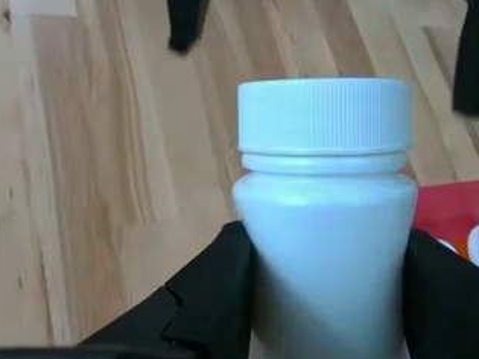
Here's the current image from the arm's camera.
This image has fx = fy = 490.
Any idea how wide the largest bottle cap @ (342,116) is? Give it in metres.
Approximately 0.013 m
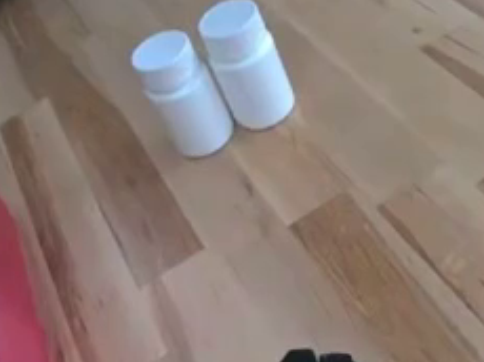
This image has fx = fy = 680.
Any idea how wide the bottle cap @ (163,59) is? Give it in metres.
Approximately 0.033 m
